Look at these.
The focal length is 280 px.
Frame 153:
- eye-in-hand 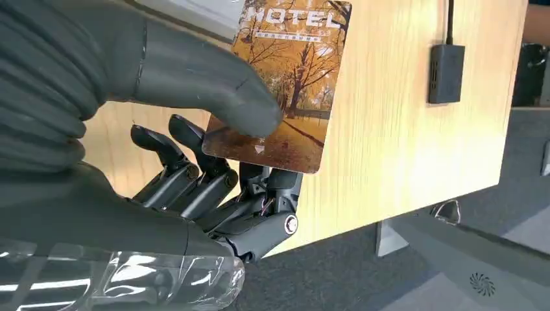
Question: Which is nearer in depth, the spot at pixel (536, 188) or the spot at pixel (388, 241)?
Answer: the spot at pixel (388, 241)

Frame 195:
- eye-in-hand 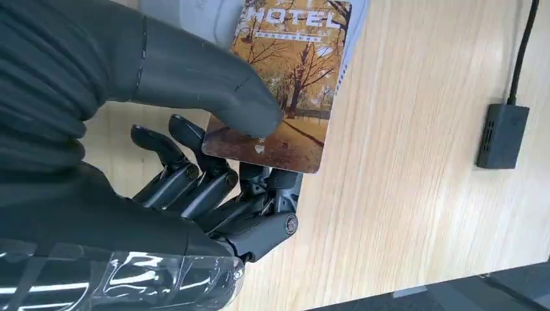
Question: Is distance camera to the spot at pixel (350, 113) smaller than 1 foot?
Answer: yes

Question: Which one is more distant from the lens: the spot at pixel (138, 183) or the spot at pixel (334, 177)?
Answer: the spot at pixel (334, 177)

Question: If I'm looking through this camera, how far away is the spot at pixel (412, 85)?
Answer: ~0.8 feet

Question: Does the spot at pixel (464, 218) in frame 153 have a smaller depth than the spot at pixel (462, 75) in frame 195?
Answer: no

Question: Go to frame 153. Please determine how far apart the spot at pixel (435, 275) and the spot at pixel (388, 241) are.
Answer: ~2.3 feet

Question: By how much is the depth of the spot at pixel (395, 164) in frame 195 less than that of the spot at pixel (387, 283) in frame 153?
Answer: 4.7 feet

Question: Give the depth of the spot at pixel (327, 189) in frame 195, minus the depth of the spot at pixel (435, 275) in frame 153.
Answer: -5.6 feet

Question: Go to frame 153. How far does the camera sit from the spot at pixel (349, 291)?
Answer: ~5.0 feet

